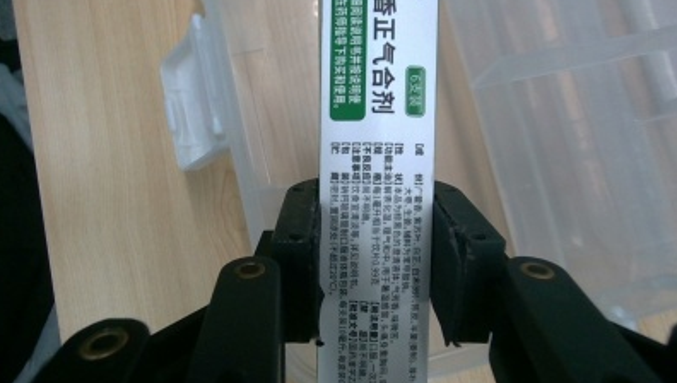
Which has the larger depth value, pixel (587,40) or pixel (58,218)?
pixel (587,40)

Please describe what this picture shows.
A black two-fingered gripper holds a white and green package with Chinese text above a clear plastic container on a light wooden surface.

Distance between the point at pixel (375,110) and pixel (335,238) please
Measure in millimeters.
33

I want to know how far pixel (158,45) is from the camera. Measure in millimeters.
275

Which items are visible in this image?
The image shows a black gripper, a white and green package with printed text, a clear plastic container with a white latch, and a wooden surface.

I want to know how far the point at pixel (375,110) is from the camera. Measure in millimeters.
91

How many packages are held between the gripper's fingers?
There is one package held between the fingers.

